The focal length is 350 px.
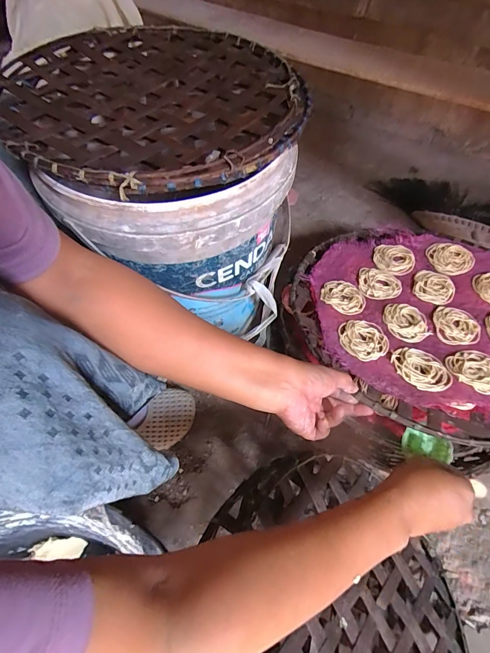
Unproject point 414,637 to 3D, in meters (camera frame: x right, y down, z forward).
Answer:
(0.202, 0.370, 0.433)

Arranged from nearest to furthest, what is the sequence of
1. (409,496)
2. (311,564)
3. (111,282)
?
1. (311,564)
2. (111,282)
3. (409,496)

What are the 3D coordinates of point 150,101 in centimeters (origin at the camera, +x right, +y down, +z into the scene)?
(-11.0, -26.3, 40.4)

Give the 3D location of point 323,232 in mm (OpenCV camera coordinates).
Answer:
(178, -216, 794)

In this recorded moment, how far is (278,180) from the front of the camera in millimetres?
380

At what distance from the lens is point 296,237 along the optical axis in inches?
30.99

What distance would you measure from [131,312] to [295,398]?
178 mm

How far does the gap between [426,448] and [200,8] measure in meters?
0.807

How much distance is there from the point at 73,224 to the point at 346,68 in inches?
18.94

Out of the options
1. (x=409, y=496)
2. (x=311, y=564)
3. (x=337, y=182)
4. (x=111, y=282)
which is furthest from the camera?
(x=337, y=182)

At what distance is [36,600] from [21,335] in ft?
0.433

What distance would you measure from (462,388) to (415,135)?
0.845 meters

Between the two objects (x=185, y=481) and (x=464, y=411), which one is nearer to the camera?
(x=464, y=411)

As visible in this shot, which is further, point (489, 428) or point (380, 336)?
point (380, 336)

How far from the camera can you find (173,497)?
21.86 inches

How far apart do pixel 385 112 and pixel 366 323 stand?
28.24 inches

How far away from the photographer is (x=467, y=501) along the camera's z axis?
364 mm

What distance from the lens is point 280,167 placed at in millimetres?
376

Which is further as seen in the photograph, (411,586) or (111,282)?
(411,586)

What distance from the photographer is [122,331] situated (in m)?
0.312

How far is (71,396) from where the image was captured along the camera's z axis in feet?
0.685

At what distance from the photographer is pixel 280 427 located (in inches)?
24.06

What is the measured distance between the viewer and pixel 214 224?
1.160 feet
